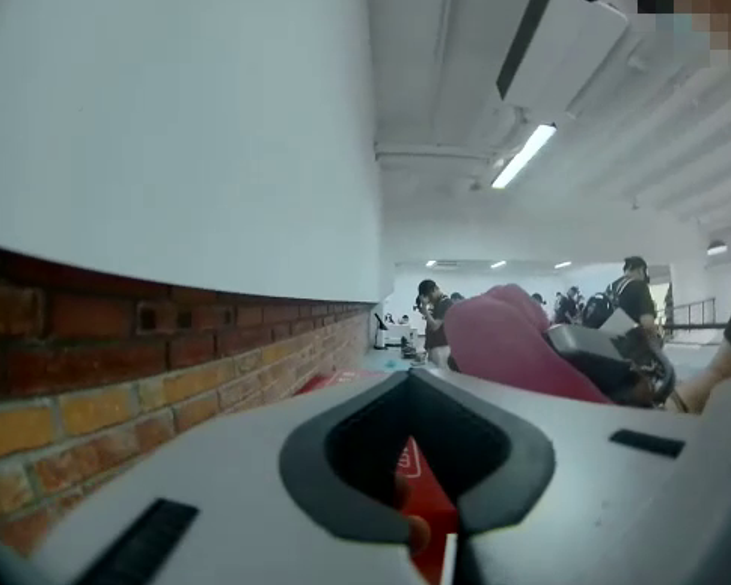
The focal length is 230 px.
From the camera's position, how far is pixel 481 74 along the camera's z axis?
1189 mm

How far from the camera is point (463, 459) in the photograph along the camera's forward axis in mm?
73

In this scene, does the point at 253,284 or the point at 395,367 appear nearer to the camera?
the point at 253,284

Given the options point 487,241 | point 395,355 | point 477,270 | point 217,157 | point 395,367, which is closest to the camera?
point 217,157

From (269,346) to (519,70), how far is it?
193.2 cm

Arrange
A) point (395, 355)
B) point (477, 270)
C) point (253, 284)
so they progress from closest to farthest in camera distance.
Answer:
point (253, 284) → point (395, 355) → point (477, 270)

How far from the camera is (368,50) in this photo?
100.1 centimetres

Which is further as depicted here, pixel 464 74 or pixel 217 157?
pixel 464 74

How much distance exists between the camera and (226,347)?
0.479 metres

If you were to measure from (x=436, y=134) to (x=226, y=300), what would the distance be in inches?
98.51

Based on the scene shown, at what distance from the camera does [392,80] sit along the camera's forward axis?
1365 mm

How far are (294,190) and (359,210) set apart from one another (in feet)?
3.012

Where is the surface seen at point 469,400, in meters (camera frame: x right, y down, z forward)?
(0.037, 0.041, 0.075)

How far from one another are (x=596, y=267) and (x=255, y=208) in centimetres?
568.2

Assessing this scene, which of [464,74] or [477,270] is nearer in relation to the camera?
[464,74]

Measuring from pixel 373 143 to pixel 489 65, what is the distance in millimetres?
1216

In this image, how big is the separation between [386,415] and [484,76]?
2.343 metres

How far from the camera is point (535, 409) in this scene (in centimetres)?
6.0

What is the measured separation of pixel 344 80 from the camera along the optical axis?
66.4cm

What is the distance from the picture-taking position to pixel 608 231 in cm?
268.5

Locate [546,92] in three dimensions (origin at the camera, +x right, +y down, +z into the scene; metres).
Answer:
(1.200, -1.355, 0.869)

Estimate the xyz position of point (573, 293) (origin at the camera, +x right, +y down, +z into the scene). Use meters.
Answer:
(3.873, 0.153, 3.214)

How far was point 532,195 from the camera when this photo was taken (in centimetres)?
291.4
